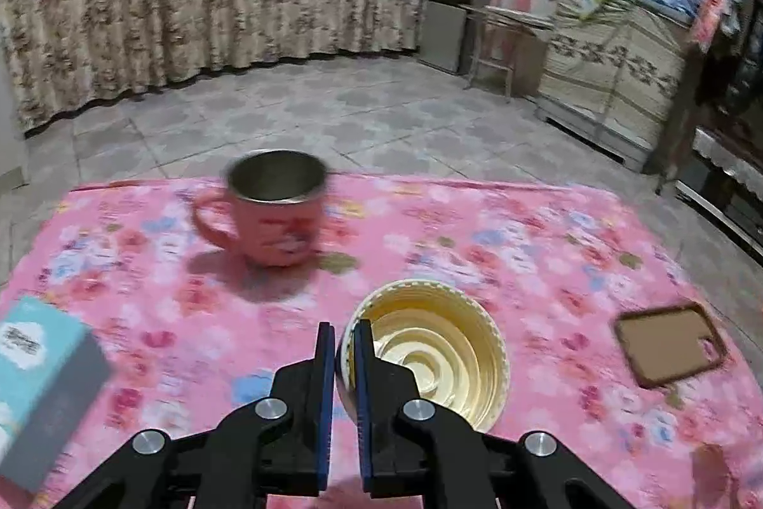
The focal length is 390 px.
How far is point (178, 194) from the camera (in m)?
0.368
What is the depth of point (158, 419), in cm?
19.5
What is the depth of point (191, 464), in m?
0.062
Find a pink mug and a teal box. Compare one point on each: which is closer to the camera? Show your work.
Pink mug: at (284, 183), depth ≈ 30.2 cm
Teal box: at (27, 387), depth ≈ 14.7 cm
Depths: 14.7 < 30.2
Closer to the camera: teal box
